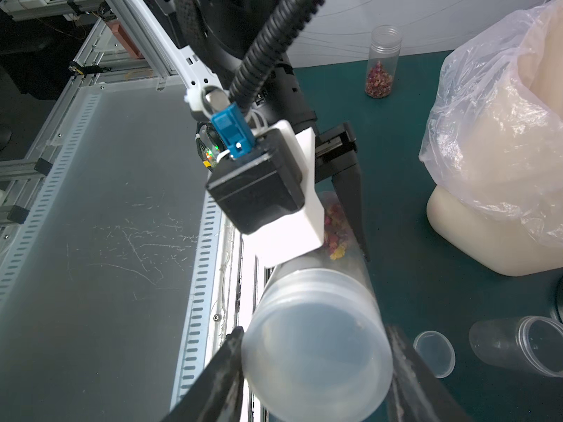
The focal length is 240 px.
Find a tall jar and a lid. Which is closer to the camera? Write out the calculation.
Tall jar: at (386, 36), depth ~ 49.2 cm
Lid: at (433, 346), depth ~ 35.3 cm
Depths: 35.3 < 49.2
Answer: lid
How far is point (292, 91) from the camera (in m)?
0.181
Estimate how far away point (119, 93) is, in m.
0.660
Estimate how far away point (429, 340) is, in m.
0.356
